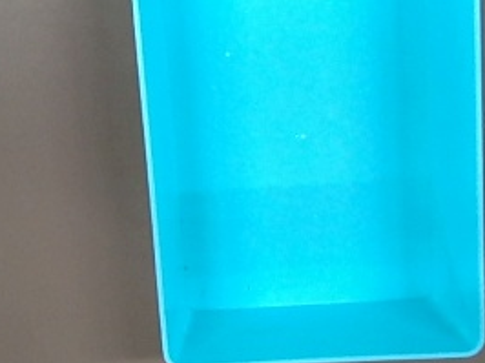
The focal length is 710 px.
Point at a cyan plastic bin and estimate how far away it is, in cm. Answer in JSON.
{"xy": [307, 50], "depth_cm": 60.7}
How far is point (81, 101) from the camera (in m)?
0.625
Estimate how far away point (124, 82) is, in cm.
62.1
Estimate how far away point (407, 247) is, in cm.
62.7
